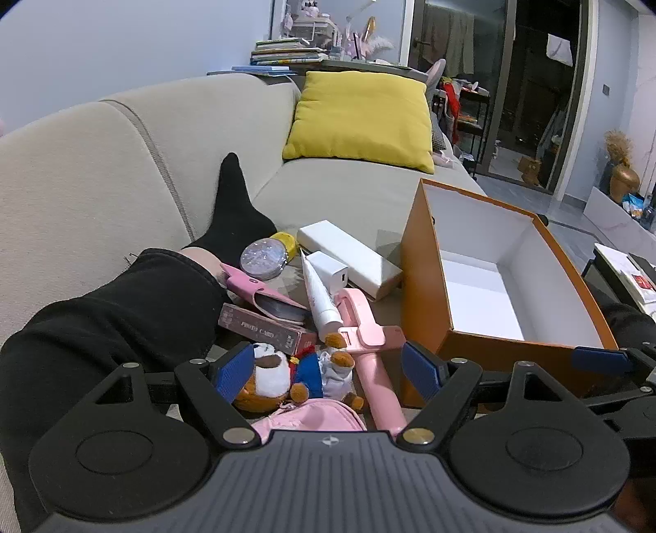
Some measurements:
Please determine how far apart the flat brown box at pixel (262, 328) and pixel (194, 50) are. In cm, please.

87.1

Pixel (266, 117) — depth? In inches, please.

29.1

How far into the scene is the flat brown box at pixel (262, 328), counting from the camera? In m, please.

0.266

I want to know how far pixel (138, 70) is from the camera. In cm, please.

48.1

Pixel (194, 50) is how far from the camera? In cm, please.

64.8

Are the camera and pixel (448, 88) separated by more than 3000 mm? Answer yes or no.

No

